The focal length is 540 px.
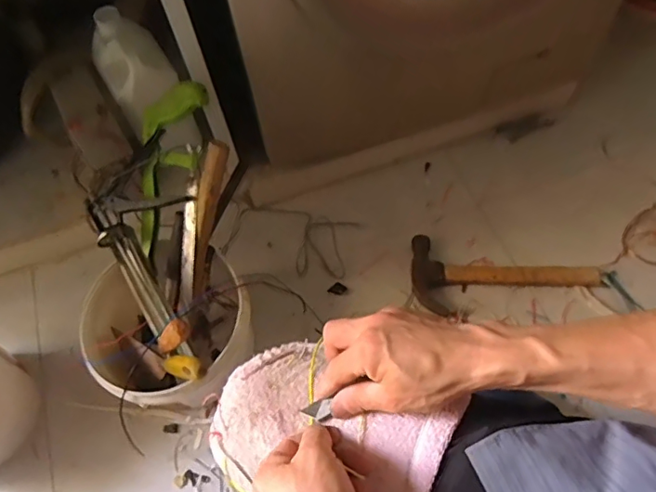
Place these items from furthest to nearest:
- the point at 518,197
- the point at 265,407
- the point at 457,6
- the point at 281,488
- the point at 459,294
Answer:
the point at 518,197 → the point at 459,294 → the point at 457,6 → the point at 265,407 → the point at 281,488

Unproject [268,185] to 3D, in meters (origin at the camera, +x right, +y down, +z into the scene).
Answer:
(-0.106, -0.108, 0.946)

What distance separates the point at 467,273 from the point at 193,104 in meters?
0.50

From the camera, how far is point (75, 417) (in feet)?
2.70

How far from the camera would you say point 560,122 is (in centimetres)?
101.1

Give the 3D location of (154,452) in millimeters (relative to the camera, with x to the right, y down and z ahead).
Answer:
(-258, 308, 797)

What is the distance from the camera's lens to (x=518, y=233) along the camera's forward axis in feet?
3.09

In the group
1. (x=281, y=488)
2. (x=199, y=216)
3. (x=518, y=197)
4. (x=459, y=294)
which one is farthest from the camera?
(x=518, y=197)

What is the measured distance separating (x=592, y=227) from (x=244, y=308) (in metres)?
0.62

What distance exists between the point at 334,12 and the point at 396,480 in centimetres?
51.8

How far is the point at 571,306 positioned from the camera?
2.828 ft

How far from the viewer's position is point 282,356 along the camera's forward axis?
52.8 centimetres

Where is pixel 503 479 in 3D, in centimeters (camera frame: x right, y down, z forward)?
(12.6, 16.8, 38.5)

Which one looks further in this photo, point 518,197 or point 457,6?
point 518,197

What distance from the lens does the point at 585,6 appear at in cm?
107.5

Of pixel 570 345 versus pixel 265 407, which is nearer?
pixel 570 345

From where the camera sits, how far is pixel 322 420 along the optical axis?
0.45m

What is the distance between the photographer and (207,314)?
87.6cm

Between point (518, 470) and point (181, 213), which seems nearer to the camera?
point (518, 470)

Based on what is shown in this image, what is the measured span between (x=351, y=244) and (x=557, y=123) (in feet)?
1.52

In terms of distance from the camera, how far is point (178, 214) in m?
0.75

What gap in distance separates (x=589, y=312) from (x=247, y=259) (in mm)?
574

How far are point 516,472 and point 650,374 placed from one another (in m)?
0.12
